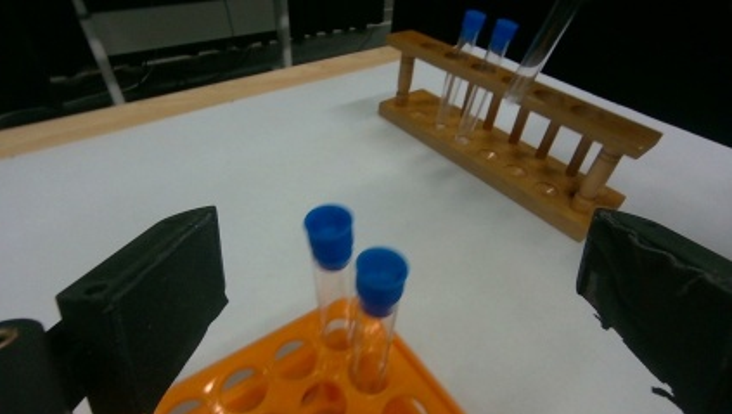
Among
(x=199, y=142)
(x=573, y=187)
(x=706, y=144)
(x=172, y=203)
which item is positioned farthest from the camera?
(x=706, y=144)

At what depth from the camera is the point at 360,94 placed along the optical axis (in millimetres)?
454

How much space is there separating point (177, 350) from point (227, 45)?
2337 millimetres

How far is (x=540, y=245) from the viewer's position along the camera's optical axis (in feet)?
0.931

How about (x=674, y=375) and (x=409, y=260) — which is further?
(x=409, y=260)

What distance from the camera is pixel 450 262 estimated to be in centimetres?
26.6

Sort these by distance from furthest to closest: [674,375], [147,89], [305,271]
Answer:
[147,89] > [305,271] > [674,375]

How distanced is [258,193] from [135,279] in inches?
10.09

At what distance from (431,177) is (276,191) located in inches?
5.39

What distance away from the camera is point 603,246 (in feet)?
0.255

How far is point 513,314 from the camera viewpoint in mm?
237

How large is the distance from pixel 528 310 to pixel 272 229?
0.185 meters

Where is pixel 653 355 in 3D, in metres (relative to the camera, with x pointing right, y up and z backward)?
(0.053, -0.028, -0.069)

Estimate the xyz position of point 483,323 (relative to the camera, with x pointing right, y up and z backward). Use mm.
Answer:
(73, -72, -231)

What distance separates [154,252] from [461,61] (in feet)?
1.026

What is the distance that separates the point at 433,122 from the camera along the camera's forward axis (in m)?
0.384

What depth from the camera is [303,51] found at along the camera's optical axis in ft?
7.415

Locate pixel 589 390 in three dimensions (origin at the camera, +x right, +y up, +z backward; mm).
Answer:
(122, -100, -203)

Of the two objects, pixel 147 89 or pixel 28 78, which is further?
pixel 147 89

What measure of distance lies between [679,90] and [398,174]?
0.799 m

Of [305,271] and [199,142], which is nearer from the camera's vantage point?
[305,271]

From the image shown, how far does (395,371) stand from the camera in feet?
0.512

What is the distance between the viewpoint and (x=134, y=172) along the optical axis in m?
0.319
